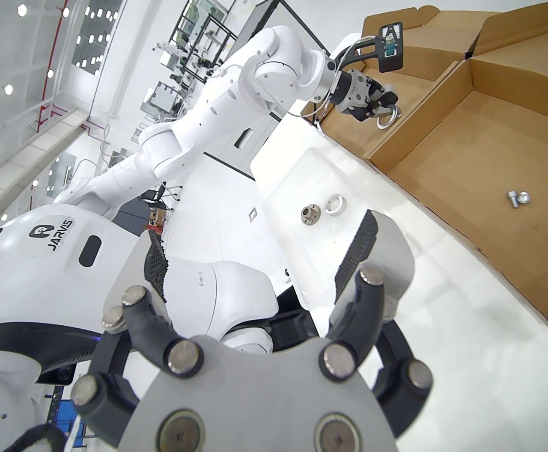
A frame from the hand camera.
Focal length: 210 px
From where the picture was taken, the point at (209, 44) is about 3.6 m away.
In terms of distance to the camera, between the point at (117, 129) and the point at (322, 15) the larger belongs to the point at (117, 129).
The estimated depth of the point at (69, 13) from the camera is 3.9 m.
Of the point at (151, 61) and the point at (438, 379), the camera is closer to the point at (438, 379).
